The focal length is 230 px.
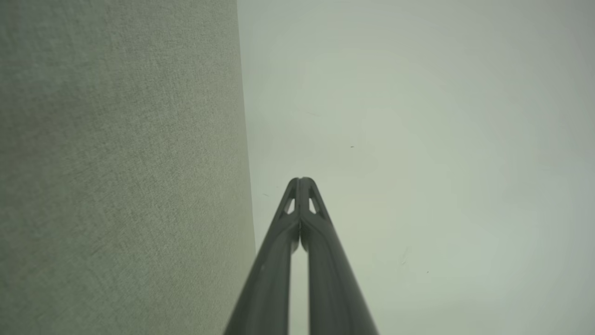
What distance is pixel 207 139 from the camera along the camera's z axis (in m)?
0.214

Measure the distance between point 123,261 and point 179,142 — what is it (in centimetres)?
8.5

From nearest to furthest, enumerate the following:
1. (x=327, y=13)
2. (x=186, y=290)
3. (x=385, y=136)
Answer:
(x=186, y=290)
(x=327, y=13)
(x=385, y=136)

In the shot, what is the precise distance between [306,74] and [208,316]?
48.1 cm

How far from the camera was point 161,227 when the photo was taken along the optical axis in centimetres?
16.1

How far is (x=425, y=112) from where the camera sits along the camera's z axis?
0.518m

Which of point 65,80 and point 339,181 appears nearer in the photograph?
point 65,80

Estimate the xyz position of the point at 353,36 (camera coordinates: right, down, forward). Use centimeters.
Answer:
(12.2, -26.7, 47.4)

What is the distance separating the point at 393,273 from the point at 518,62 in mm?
651

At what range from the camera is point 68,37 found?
9.0cm

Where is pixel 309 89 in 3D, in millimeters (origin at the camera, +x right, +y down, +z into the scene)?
(33, -172, 535)

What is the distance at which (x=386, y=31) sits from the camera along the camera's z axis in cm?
46.3

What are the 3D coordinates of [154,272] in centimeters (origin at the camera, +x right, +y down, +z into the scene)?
(-10.2, 8.0, 16.0)

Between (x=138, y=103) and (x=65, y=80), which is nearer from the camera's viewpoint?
(x=65, y=80)

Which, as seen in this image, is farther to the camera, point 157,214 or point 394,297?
point 394,297

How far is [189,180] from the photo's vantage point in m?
0.190

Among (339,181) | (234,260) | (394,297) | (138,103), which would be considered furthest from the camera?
(394,297)

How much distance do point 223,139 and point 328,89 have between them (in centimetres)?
35.2

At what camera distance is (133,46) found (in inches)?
4.73

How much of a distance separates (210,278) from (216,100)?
19.9 cm

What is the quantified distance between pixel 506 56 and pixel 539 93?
0.120 meters

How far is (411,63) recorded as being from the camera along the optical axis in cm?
48.3

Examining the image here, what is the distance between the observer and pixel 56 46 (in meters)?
0.086
